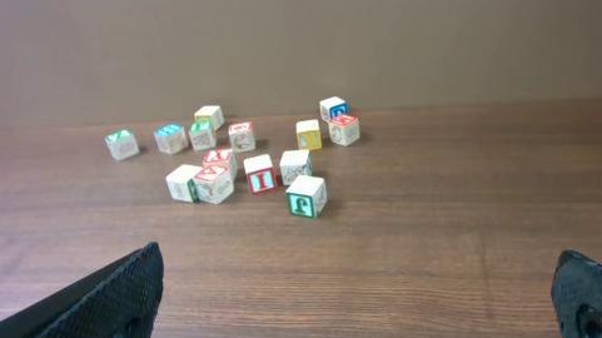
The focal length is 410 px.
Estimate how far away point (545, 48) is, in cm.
58.1
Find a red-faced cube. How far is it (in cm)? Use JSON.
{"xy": [213, 179], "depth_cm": 44.1}
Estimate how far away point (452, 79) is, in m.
0.612
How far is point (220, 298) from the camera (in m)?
0.326
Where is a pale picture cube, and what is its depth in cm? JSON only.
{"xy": [307, 195], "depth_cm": 39.9}
